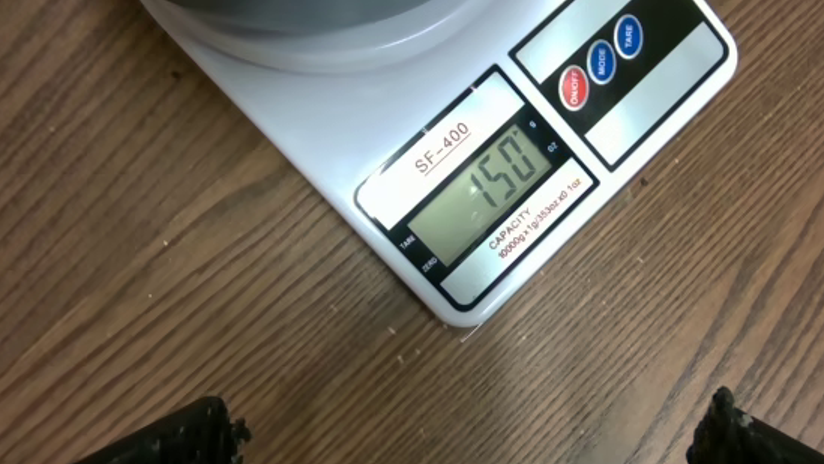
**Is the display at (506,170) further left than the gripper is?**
no

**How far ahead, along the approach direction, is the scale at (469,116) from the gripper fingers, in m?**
0.099 m

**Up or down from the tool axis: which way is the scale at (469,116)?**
up

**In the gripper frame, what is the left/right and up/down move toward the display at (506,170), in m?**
right 0.012 m, up 0.024 m

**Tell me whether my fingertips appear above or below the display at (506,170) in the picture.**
below

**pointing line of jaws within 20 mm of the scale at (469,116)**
no

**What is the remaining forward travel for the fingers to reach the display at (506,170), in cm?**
9.3 cm

